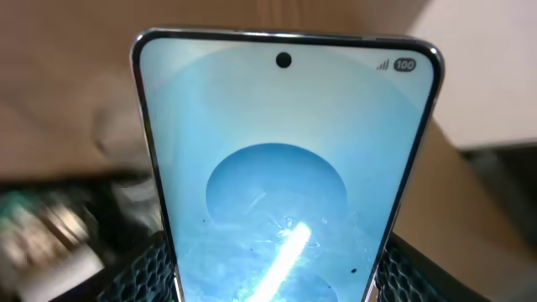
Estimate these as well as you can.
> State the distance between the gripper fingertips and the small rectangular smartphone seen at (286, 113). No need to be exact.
About 0.05 metres.
